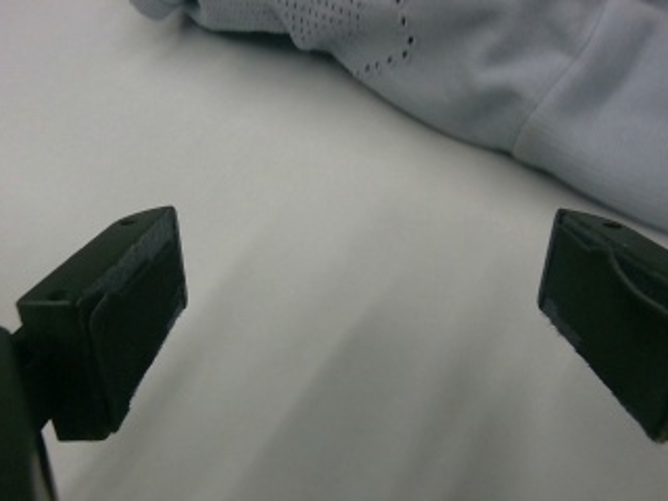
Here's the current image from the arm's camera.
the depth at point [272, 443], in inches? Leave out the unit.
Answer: 4.8
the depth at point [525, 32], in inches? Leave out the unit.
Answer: 5.4
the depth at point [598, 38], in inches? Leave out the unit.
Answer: 5.2
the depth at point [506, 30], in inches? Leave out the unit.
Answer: 5.4
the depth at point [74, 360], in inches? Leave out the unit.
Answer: 2.6
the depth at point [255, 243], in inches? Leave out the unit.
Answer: 6.3
